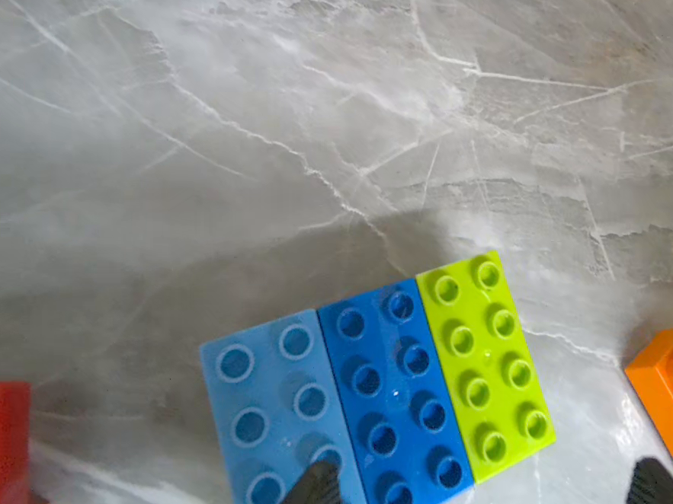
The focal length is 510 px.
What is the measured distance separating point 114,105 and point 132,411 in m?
0.10

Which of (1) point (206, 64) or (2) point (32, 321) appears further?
(1) point (206, 64)

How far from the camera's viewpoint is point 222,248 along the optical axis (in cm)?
20.1

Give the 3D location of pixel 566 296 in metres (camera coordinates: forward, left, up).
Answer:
(0.217, -0.103, -0.020)

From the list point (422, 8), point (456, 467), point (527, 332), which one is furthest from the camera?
point (422, 8)

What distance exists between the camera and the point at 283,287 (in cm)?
20.1

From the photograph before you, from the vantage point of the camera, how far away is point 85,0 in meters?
0.21

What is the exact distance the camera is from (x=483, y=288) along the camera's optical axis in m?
0.17

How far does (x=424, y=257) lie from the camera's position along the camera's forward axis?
0.21 metres

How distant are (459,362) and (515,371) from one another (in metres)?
0.02

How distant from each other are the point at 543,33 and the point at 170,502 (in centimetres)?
24.1

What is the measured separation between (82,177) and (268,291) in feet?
0.23

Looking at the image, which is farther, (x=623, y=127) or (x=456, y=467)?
(x=623, y=127)

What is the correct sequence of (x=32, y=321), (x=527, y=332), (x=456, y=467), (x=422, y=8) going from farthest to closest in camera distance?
(x=422, y=8)
(x=527, y=332)
(x=32, y=321)
(x=456, y=467)

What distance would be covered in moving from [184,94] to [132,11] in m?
0.03

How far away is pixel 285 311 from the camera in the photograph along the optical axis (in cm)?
20.0

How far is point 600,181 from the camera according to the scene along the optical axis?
0.758ft

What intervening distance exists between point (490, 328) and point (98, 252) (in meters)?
0.13

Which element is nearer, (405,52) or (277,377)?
(277,377)

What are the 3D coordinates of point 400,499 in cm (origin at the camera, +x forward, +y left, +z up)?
(15.4, -2.0, -6.6)

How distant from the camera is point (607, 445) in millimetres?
207

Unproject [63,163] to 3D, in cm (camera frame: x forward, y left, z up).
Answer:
(19.9, 8.5, 2.9)

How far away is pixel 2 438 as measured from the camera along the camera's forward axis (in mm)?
151
